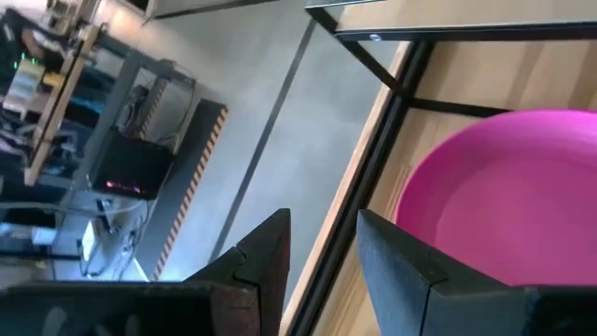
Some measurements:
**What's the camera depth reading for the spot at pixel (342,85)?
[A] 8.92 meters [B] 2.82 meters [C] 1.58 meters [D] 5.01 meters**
[C]

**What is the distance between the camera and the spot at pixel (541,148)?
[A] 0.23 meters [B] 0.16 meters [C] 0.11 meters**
[A]

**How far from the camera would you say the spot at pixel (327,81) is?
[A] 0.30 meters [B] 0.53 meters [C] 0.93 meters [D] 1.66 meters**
[D]

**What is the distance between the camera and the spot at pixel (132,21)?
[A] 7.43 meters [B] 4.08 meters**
[B]

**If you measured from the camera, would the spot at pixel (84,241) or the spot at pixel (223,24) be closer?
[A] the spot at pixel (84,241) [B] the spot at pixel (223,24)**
[B]

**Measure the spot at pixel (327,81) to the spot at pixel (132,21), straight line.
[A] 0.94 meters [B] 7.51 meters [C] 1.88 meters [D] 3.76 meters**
[D]

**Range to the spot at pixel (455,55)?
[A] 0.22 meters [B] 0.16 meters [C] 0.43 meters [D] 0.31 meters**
[D]

